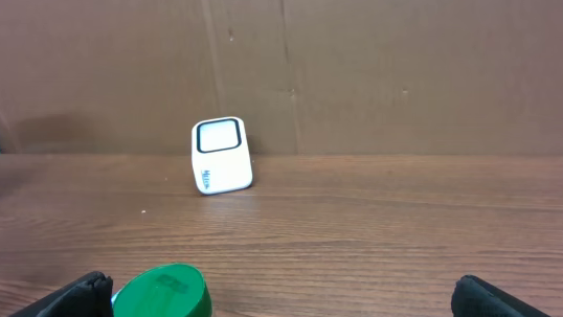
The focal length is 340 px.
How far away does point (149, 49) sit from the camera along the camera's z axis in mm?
661

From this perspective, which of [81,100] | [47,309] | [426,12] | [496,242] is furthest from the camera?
[81,100]

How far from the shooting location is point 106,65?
0.706 meters

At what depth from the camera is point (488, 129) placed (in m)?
0.544

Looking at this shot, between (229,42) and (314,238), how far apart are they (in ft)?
1.261

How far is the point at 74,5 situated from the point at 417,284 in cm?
76.0

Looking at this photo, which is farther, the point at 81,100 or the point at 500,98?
the point at 81,100

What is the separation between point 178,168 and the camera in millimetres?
659

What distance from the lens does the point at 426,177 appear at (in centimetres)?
51.5

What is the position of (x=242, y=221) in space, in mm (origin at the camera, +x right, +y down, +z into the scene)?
(-53, 86, 465)

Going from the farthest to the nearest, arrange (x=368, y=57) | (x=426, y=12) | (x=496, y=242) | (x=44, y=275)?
1. (x=368, y=57)
2. (x=426, y=12)
3. (x=44, y=275)
4. (x=496, y=242)

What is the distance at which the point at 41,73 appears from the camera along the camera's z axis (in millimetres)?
768

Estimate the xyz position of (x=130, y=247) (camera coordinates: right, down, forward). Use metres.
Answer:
(-0.195, 0.115, 0.439)

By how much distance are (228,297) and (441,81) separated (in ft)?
1.475

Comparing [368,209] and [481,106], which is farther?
[481,106]

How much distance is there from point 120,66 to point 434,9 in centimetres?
58.6

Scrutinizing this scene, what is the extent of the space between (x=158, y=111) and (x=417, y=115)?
507 mm

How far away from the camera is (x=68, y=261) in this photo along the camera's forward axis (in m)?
0.427

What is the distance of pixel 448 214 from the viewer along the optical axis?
1.382 feet

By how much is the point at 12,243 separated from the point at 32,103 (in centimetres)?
46.2

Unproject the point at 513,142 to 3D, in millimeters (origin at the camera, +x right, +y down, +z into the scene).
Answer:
(379, -26, 541)

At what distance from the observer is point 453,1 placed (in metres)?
0.486

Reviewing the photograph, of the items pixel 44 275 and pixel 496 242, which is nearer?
pixel 496 242
